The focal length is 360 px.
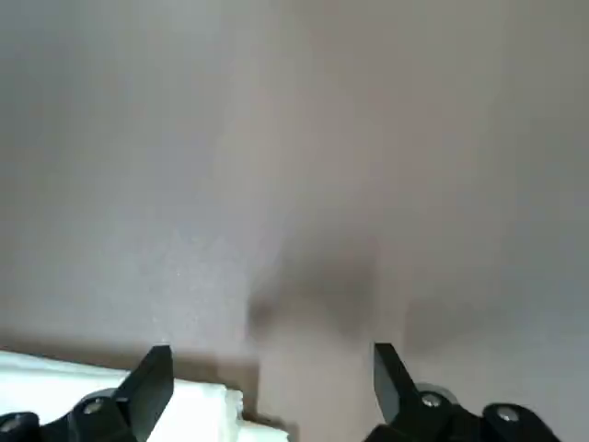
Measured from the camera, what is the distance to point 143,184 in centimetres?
19.0

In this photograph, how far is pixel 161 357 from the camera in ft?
0.428

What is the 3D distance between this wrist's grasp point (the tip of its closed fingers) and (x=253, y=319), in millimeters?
27

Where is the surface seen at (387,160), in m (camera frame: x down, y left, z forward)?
(-0.028, -0.042, 0.161)

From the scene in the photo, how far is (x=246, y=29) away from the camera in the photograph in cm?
17.4

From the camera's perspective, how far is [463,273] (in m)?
0.156

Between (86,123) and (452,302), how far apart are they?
210 millimetres

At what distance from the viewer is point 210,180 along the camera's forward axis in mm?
181

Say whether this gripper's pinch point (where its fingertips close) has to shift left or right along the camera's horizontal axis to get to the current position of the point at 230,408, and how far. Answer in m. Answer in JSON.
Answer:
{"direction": "left", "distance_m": 0.024}

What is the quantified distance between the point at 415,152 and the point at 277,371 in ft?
0.407

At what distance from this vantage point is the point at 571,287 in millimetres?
147

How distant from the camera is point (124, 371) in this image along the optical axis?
0.632 feet

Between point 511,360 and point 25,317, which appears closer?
point 511,360

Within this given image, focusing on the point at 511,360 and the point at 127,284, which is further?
the point at 127,284

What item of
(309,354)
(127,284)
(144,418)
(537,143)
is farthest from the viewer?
(127,284)

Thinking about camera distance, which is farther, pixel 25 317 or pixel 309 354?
pixel 25 317

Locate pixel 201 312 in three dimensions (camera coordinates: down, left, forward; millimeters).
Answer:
(47, 49, 185)

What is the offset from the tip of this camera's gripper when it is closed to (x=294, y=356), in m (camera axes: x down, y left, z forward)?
(0.011, -0.008, 0.019)

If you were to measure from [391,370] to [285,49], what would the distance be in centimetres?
14.7

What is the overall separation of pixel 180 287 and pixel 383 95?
5.45 inches

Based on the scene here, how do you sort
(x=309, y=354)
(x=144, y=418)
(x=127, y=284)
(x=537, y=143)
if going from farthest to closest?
(x=127, y=284)
(x=309, y=354)
(x=537, y=143)
(x=144, y=418)

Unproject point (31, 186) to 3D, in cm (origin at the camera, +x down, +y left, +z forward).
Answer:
(-2.1, 15.4, 20.7)

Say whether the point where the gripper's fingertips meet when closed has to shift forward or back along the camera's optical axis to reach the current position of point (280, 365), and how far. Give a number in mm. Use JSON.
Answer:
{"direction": "forward", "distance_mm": 21}

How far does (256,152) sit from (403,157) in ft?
0.229

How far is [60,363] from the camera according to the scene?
0.203 m

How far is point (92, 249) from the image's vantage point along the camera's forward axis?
0.652 feet

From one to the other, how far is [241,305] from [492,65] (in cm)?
15.8
